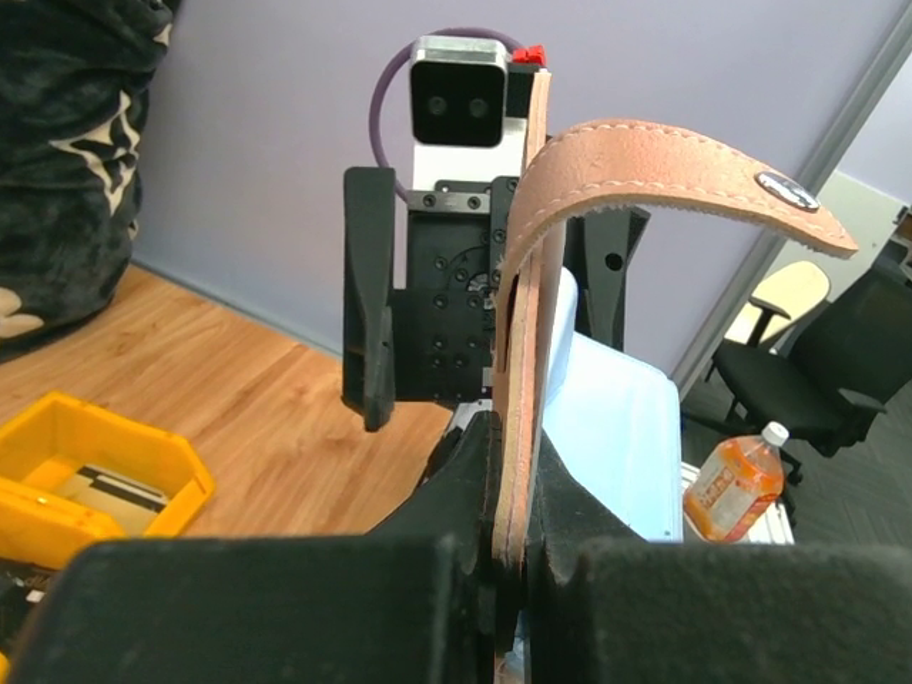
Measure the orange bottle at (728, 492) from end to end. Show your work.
Real size ≈ 19.7 cm
Edges: (696, 528), (786, 429)
Apparent size = √((786 - 696)² + (528 - 429)²) = 134 px
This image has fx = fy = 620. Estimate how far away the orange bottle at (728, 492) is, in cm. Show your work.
Depth = focal length · real size / apparent size = 620 · 19.7 / 134 = 91.1 cm
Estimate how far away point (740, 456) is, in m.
0.862
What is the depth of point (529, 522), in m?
0.083
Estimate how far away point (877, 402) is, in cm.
216.3
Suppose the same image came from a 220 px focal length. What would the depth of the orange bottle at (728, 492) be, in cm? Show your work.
Depth = focal length · real size / apparent size = 220 · 19.7 / 134 = 32.3 cm
